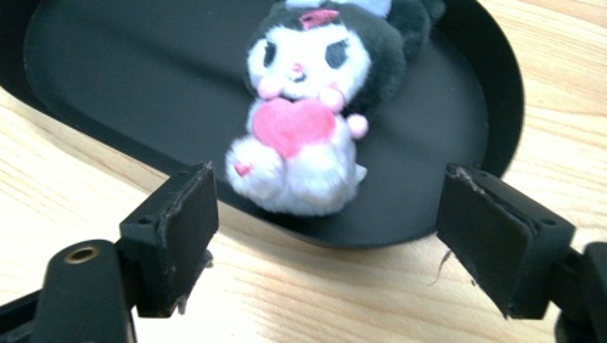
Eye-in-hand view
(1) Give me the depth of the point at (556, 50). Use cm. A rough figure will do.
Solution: ~18 centimetres
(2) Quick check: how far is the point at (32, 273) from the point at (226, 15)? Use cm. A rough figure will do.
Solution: ~18 centimetres
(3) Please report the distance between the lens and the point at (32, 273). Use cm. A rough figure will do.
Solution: ~16 centimetres
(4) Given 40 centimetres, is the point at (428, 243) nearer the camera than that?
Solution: Yes
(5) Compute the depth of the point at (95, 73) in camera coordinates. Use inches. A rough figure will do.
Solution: ~7 inches
